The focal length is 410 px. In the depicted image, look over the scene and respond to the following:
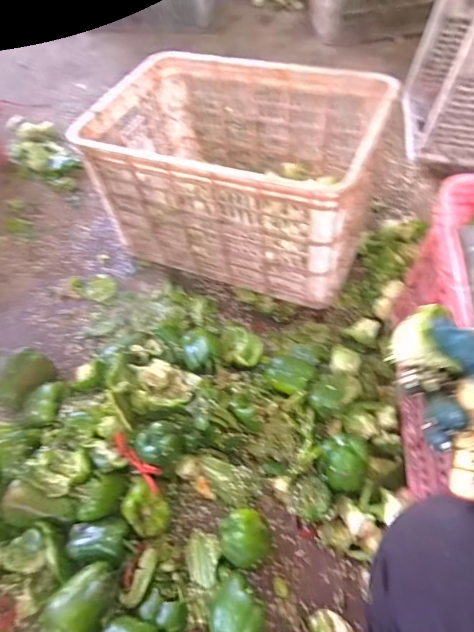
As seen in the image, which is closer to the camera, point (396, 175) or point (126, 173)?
point (126, 173)

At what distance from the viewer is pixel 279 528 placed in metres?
0.641

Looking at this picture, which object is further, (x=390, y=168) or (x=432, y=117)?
(x=390, y=168)

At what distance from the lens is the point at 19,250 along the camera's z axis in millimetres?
976

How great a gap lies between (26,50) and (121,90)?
0.938 meters

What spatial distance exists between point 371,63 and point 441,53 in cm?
40.1

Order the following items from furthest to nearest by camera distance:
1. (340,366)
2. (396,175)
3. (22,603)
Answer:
(396,175) > (340,366) > (22,603)

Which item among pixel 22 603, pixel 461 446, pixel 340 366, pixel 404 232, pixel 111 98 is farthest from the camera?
pixel 404 232

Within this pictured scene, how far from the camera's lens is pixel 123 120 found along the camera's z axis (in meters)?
0.843

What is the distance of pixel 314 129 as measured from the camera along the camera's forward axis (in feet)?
2.895

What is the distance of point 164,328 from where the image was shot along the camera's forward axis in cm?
81.7

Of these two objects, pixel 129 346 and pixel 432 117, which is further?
pixel 432 117

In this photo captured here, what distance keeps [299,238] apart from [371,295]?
0.888 ft

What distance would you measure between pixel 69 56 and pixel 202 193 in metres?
1.165

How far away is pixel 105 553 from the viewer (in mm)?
573

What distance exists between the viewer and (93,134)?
775 millimetres

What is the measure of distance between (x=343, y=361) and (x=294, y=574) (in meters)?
0.345

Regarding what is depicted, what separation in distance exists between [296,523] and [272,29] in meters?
1.701

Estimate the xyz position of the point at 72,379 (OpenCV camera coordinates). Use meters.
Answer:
(-0.318, 0.123, 0.793)

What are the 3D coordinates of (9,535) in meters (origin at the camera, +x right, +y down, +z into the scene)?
(-0.354, 0.341, 0.640)

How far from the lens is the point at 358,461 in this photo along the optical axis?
0.621 metres

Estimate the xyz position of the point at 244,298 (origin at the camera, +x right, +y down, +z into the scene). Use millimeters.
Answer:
(16, -37, 869)

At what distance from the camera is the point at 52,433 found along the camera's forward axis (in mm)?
699
